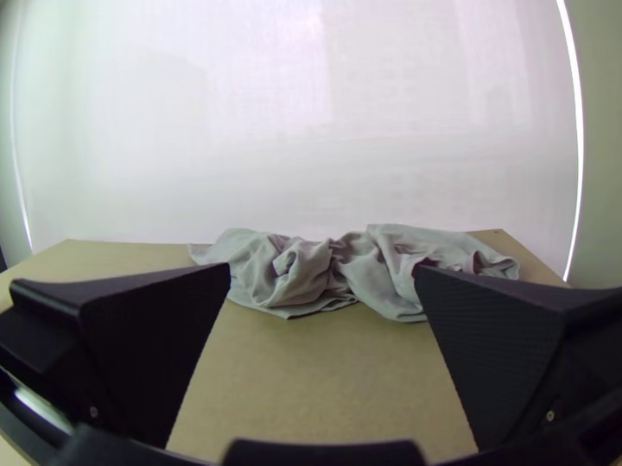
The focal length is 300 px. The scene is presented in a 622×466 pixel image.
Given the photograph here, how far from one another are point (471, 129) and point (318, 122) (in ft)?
1.01

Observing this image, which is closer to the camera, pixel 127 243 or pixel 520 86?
pixel 520 86

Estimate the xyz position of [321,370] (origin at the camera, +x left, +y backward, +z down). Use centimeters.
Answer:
(-0.9, -25.8, 13.0)

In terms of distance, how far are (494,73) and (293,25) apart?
42.3cm

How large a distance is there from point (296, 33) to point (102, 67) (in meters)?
0.54

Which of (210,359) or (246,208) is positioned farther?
(246,208)

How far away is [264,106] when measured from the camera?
541mm

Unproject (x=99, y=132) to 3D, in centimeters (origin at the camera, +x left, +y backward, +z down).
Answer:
(57.0, -61.2, -24.7)

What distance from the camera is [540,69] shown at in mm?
424

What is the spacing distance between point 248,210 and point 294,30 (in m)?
0.38

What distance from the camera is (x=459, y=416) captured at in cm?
17.7

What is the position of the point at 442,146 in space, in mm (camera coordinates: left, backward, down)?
(-257, -520, -164)

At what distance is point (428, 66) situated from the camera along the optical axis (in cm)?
47.3

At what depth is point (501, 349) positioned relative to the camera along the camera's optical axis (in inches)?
2.19

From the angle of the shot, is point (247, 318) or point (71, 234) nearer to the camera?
point (247, 318)

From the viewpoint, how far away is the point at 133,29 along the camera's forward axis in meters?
0.51

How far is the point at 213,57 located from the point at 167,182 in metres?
0.30

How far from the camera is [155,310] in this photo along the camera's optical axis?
0.214 feet

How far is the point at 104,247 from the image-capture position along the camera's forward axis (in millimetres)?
645

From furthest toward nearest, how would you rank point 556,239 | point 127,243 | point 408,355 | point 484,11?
point 127,243
point 556,239
point 484,11
point 408,355

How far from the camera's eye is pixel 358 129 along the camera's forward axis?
0.53m

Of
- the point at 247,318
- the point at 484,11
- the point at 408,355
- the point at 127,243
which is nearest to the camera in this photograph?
the point at 408,355

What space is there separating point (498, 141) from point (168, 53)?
74.3 cm
